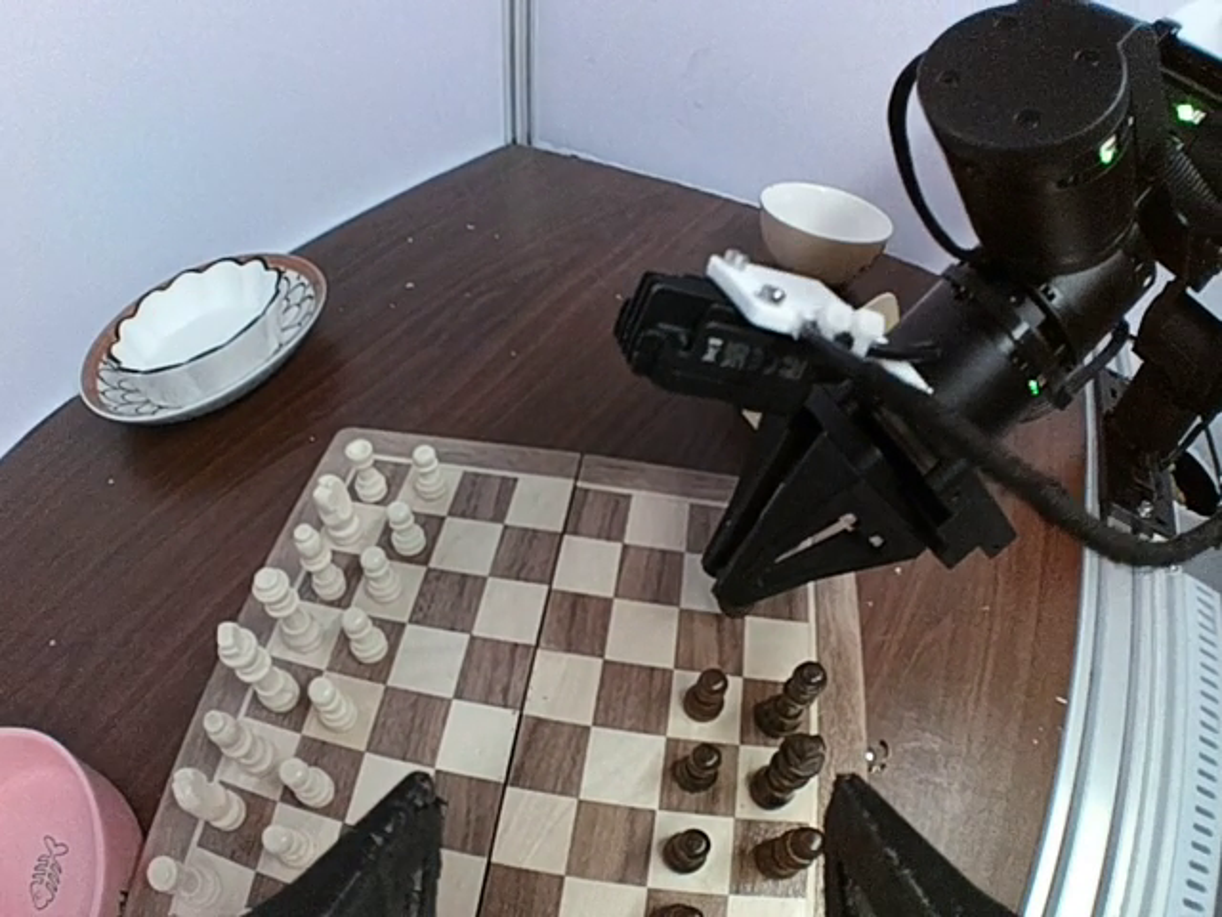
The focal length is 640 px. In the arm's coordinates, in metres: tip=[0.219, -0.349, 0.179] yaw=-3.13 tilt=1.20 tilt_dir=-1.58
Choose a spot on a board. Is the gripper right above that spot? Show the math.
Board: at (554, 621)
Spot straight below the gripper: (615, 905)
Offset right in the picture ≈ -0.029 m
Offset up in the picture ≈ 0.118 m
Picture right, in the arm's axes = (cos(yaw), sin(yaw)) = (cos(-3.13), sin(-3.13)) = (-1.000, -0.012)
Picture up, in the arm's axes = (-sin(yaw), cos(yaw)) = (0.012, -1.000)
Move = offset right × picture right + offset up × picture up = -0.029 × (-1.000, -0.012) + 0.118 × (0.012, -1.000) = (0.030, -0.118) m
Goal = tip + move = (0.219, -0.349) + (0.030, -0.118) = (0.249, -0.467) m
Length of the move = √(0.030² + (-0.118)²) = 0.122 m
Lined up (within 0.02 m)? 0.122 ≥ 0.02, so no
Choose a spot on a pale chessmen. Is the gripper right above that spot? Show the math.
Pale chessmen: at (239, 650)
Spot straight below the gripper: (615, 905)
Offset right in the picture ≈ -0.140 m
Offset up in the picture ≈ 0.067 m
Picture right, in the arm's axes = (cos(yaw), sin(yaw)) = (cos(-3.13), sin(-3.13)) = (-1.000, -0.012)
Picture up, in the arm's axes = (-sin(yaw), cos(yaw)) = (0.012, -1.000)
Move = offset right × picture right + offset up × picture up = -0.140 × (-1.000, -0.012) + 0.067 × (0.012, -1.000) = (0.141, -0.065) m
Goal = tip + move = (0.219, -0.349) + (0.141, -0.065) = (0.360, -0.414) m
Length of the move = √(0.141² + (-0.065)²) = 0.155 m
Lined up (within 0.02 m)? 0.155 ≥ 0.02, so no
